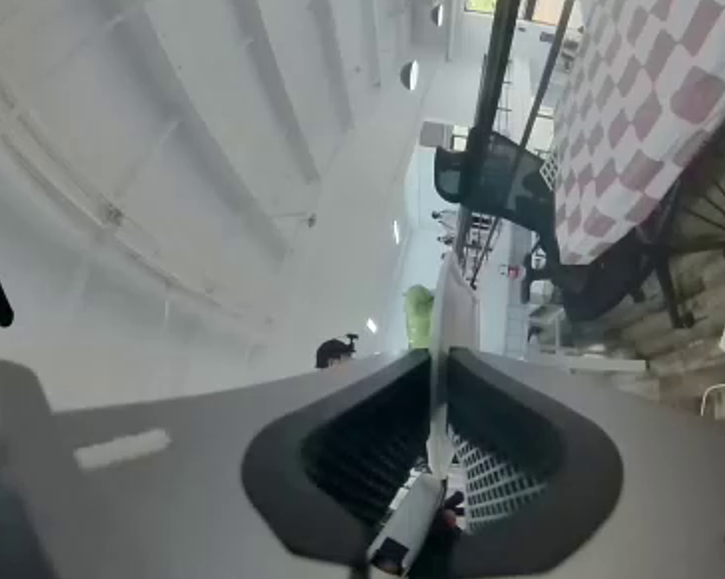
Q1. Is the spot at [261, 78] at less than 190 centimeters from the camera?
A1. no

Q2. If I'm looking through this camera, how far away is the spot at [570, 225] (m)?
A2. 0.657

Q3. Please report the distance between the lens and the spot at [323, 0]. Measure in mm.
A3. 3243

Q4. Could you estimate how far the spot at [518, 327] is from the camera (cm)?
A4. 131.8

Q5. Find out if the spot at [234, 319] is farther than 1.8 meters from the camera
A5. yes

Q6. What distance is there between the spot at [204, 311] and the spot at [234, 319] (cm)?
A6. 52.8

